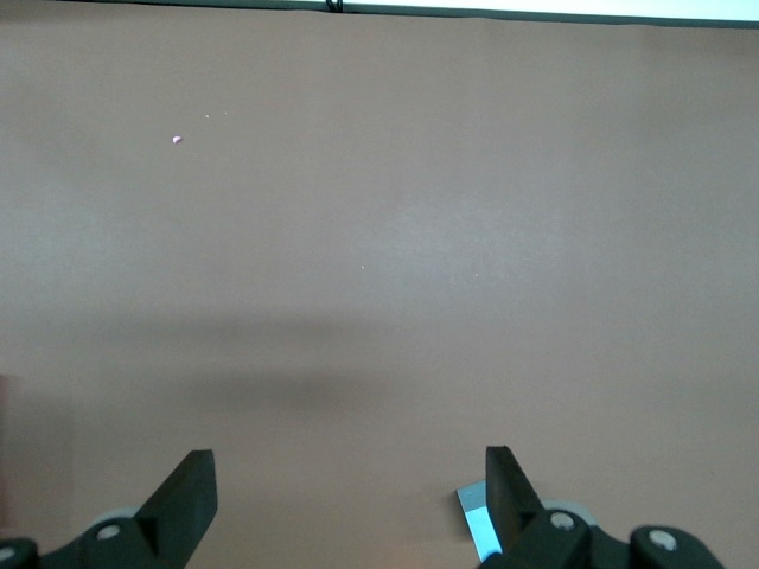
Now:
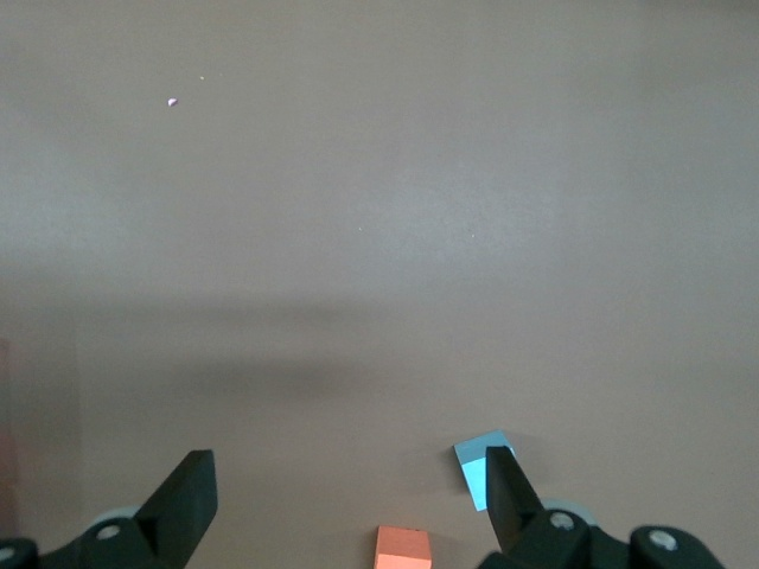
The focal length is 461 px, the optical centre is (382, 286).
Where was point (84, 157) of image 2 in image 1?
[88, 193]
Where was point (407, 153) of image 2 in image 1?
[410, 192]
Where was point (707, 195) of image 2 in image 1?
[712, 235]
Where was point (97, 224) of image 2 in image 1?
[98, 260]
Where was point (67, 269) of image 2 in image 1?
[65, 305]
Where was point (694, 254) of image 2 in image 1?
[701, 294]
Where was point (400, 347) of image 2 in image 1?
[402, 388]
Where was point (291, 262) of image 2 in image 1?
[292, 300]
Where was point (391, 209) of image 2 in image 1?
[394, 247]
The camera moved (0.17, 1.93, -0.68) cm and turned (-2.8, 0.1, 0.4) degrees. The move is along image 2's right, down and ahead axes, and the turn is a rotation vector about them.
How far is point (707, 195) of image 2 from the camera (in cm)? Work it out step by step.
In image 1: (712, 235)
Lens distortion: small
Without the rotation = (712, 235) rotated by (2.8, -0.1, -0.4) degrees = (713, 210)
Parallax in y = 210 − 195 = 15 px
Pixels from centre = 210 − 286 = -76 px
Depth = (focal length × move down − pixels from centre × move ahead) / parallax = (461 × 1.93 − (-76) × (-0.68)) / 15 = (889.73 − 51.68) / 15 = 838.05 / 15 = 55.9 cm
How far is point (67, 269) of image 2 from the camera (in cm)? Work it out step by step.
In image 1: (65, 305)
Lens distortion: small
Without the rotation = (65, 305) rotated by (2.8, -0.1, -0.4) degrees = (64, 285)
Parallax in y = 285 − 269 = 16 px
Pixels from centre = 285 − 286 = -1 px
Depth = (focal length × move down − pixels from centre × move ahead) / parallax = (461 × 1.93 − (-1) × (-0.68)) / 16 = (889.73 − 0.68) / 16 = 889.05 / 16 = 55.6 cm
